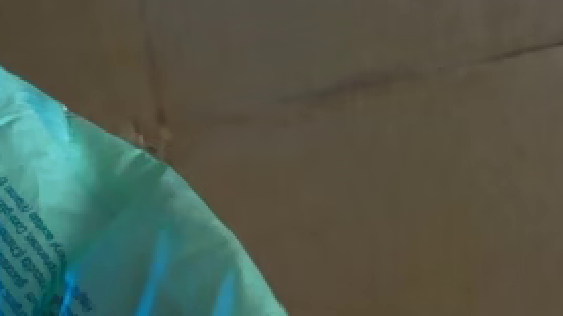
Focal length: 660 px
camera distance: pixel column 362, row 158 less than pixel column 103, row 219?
no

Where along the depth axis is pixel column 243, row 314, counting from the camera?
approx. 0.075 m

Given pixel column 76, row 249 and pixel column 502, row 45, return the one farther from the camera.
pixel column 502, row 45

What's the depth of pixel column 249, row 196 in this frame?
approx. 0.234 m

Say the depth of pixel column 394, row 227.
approx. 0.236 m

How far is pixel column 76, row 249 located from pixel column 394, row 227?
approx. 0.170 m

